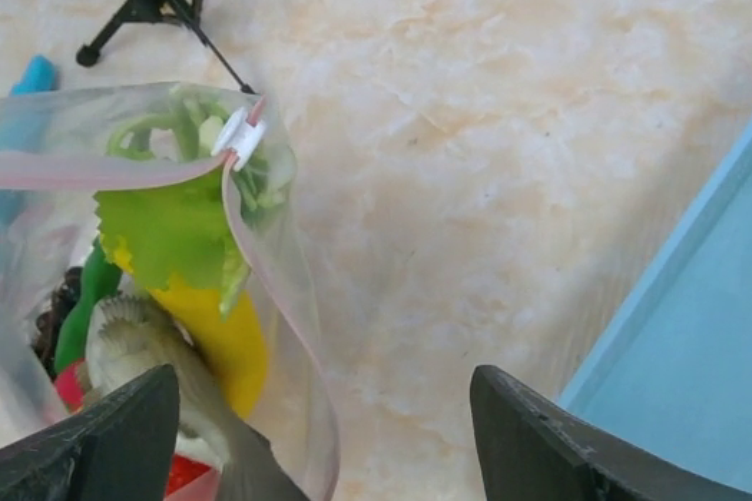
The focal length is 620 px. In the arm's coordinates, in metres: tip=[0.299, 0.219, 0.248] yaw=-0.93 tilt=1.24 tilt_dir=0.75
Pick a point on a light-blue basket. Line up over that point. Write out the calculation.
Light-blue basket: at (731, 375)
Going straight down, the gripper lands at: (458, 463)
Offset right in the picture ~ 0.148 m
Offset up in the picture ~ 0.039 m
Picture right, in the arm's axes = (cos(yaw), sin(yaw)) = (cos(-0.93), sin(-0.93)) = (0.598, -0.802)
Picture up, in the arm's axes = (-sin(yaw), cos(yaw)) = (0.802, 0.598)
Move = offset right * picture right + offset up * picture up = 0.148 * (0.598, -0.802) + 0.039 * (0.802, 0.598) = (0.120, -0.095) m
New position = tip + move = (0.299, 0.219) + (0.120, -0.095) = (0.419, 0.124) m
Distance to move = sqrt(0.120**2 + (-0.095)**2) = 0.153 m
Lined up already (within 0.02 m)? 0.153 >= 0.02, so no
